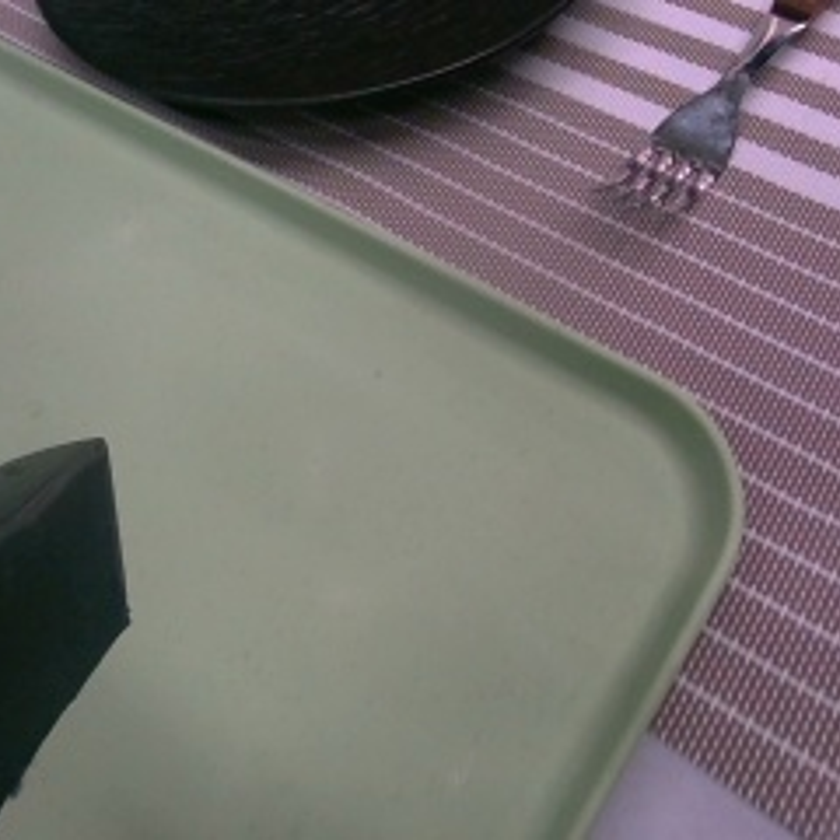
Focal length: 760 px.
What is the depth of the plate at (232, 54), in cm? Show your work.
True size: about 13.7 cm
Edge pixels: (75, 52), (502, 52)
Size in pixels = 502 - 75 = 427 px
Distance = focal length * true size / size in pixels = 760 * 13.7 / 427 = 24.4 cm
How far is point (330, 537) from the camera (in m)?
0.18
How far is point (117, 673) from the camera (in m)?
0.17
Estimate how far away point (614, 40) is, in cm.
24.8
